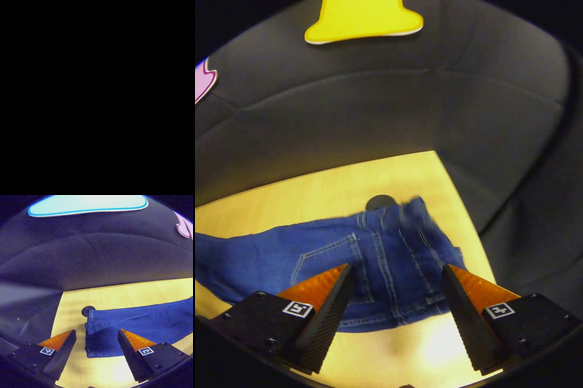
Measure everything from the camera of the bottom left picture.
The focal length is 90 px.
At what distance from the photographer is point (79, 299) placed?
0.390 meters

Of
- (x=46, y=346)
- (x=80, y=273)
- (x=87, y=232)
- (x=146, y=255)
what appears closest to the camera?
(x=46, y=346)

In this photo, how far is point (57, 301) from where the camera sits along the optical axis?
0.435 metres

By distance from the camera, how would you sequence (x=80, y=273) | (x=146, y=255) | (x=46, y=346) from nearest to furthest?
(x=46, y=346) < (x=146, y=255) < (x=80, y=273)

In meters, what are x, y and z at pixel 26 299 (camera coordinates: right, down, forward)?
(-0.336, 0.042, 0.310)

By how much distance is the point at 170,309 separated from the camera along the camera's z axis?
248 mm

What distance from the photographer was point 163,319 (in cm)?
22.8

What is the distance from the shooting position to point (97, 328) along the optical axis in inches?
10.00

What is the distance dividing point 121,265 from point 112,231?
0.140 meters

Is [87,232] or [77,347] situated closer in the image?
[87,232]

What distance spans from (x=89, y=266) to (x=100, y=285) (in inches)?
5.75

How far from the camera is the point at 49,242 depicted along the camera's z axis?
15.8cm

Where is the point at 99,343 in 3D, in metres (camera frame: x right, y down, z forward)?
(0.008, 0.178, 0.214)

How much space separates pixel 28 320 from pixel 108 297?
49.9 cm

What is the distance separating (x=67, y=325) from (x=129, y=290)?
323mm

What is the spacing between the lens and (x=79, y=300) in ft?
1.258

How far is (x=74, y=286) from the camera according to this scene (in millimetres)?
380

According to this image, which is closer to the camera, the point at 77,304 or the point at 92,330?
the point at 92,330

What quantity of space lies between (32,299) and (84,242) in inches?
14.49

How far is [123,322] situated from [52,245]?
0.333 meters

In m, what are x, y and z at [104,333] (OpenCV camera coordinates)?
(0.024, 0.150, 0.238)

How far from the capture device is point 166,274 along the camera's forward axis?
0.304 metres

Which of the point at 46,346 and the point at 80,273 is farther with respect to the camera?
the point at 80,273
